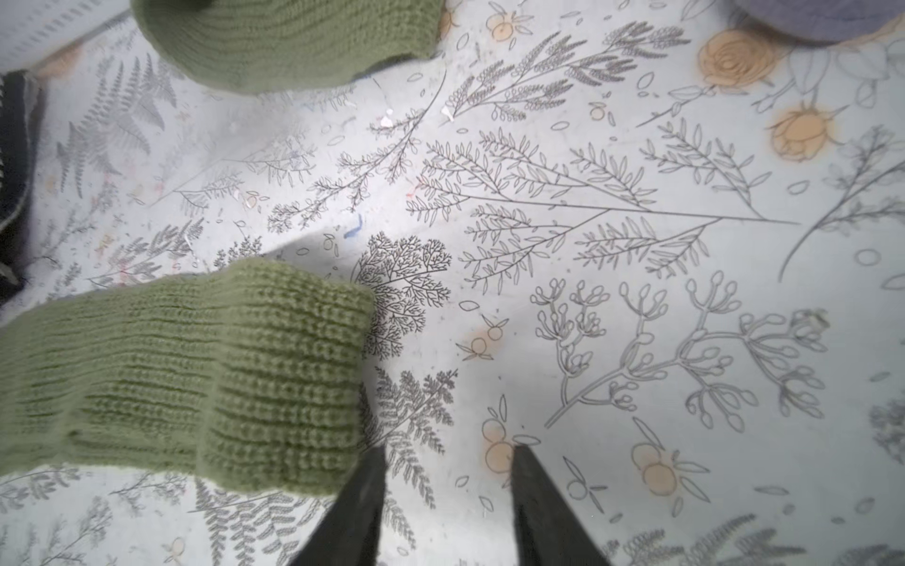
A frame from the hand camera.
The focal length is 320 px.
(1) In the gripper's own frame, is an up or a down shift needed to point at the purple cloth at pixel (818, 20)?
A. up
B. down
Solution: A
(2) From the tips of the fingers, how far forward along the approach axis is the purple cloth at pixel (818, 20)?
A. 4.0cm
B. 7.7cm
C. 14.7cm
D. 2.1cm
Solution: B
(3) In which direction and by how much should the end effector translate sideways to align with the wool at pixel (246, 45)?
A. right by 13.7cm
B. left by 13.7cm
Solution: B
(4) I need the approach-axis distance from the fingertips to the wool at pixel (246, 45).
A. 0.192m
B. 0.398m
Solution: A
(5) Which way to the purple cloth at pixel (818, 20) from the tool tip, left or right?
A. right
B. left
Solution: A
